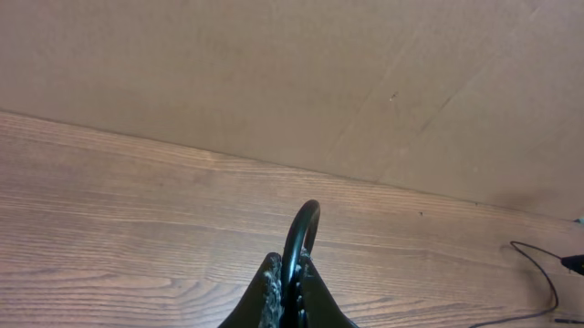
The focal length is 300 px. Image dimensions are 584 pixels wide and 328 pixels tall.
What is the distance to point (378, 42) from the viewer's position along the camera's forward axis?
433mm

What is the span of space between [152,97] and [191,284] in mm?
311

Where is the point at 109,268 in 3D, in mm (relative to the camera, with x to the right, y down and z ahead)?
(-259, 147, 416)

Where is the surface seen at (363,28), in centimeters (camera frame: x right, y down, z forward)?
(10.0, -19.3, 41.7)

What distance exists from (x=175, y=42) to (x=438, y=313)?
63.9 cm

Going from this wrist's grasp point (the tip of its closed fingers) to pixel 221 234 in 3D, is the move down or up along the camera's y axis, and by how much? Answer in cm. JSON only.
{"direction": "down", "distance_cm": 8.4}

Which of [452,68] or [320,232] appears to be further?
[320,232]

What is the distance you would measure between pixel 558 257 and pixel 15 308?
1.091 m

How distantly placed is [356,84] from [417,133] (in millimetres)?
181

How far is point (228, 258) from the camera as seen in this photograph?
47.9cm

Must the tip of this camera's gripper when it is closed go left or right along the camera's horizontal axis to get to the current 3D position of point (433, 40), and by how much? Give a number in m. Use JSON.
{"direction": "right", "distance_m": 0.208}

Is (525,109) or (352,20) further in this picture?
(525,109)

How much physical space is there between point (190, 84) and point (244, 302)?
47.4cm

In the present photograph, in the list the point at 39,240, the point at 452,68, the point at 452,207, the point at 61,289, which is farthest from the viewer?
the point at 452,207

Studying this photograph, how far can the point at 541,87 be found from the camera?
50.2 cm

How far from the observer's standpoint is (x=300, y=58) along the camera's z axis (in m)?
0.451

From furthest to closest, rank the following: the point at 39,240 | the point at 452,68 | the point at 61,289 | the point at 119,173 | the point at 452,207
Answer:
the point at 452,207 → the point at 119,173 → the point at 452,68 → the point at 39,240 → the point at 61,289

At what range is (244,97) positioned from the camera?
0.503 metres

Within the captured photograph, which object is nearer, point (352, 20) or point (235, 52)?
point (352, 20)

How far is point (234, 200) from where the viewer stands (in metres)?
0.547

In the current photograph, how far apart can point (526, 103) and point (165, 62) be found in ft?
2.039

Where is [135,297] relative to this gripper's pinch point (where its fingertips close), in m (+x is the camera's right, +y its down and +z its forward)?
(-0.216, 0.149, 0.309)

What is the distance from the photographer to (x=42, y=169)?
1.538 ft

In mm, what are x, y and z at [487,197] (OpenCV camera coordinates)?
(505, 84, 762)

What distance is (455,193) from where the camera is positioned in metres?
0.744

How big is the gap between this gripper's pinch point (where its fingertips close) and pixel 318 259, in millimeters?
458

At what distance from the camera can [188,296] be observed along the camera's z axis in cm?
42.6
